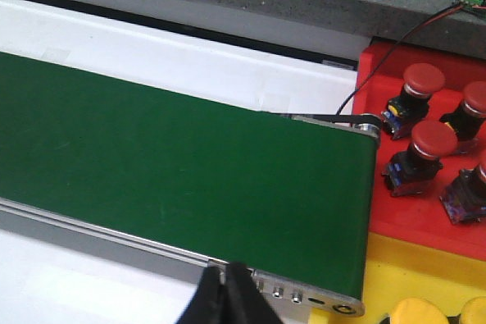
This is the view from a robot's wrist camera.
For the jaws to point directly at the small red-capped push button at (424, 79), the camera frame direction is up.
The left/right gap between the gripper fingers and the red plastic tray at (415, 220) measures 18.2 cm right.
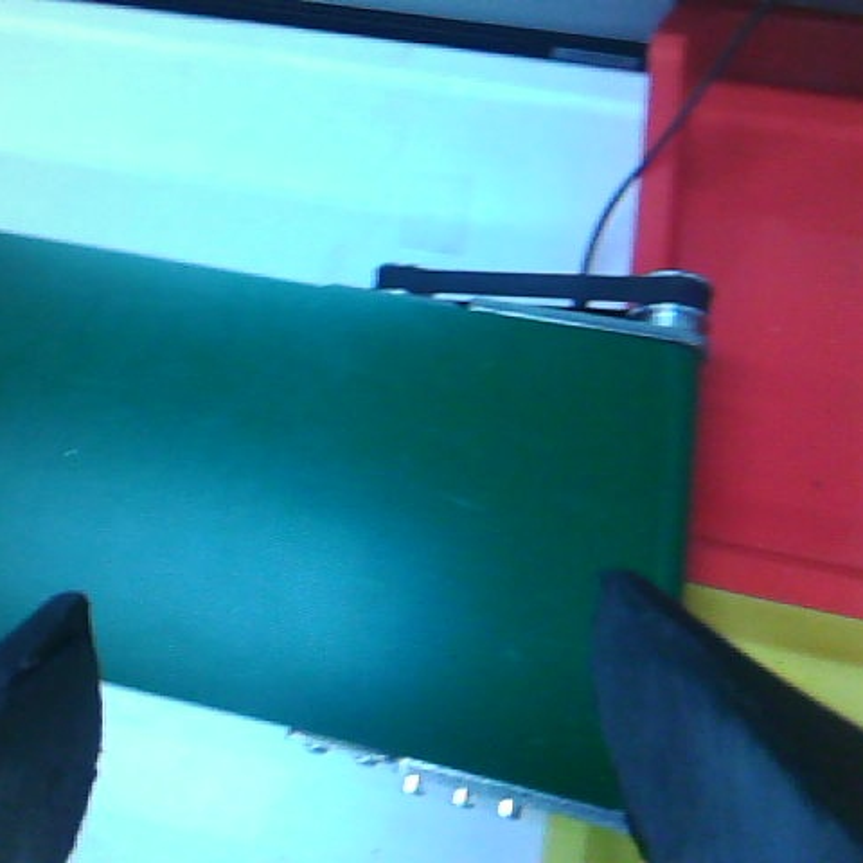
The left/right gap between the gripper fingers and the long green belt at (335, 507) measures 0.4 cm left.
